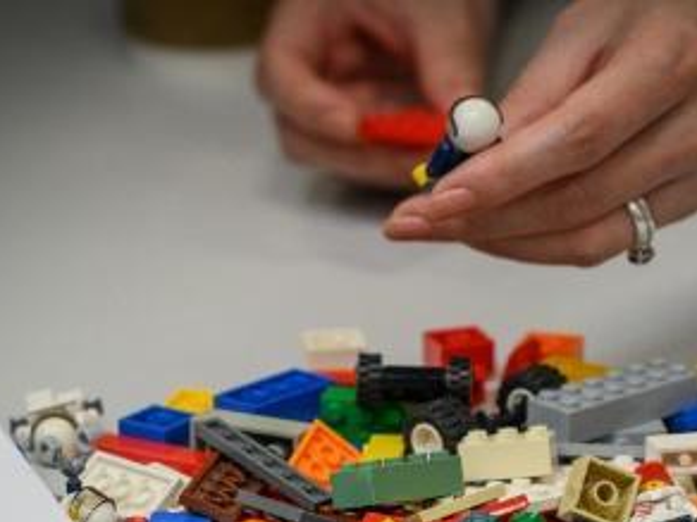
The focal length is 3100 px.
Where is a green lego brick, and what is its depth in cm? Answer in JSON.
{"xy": [397, 480], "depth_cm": 73.2}
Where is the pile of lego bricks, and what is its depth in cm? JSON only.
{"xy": [478, 520], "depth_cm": 72.3}
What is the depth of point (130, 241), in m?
0.956
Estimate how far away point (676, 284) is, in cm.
91.0
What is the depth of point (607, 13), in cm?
80.6
